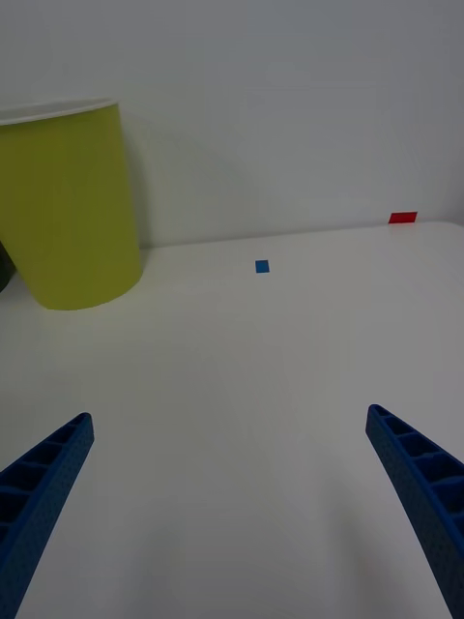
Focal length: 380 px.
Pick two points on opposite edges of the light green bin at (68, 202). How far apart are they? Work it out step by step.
Real span ≈ 29.6 cm
Edge pixels: (50, 105), (78, 309)
Span in the image = √((78 − 50)² + (309 − 105)²) = 206 px
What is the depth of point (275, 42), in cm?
48.1
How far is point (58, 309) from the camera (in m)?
0.535
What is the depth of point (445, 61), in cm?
47.8
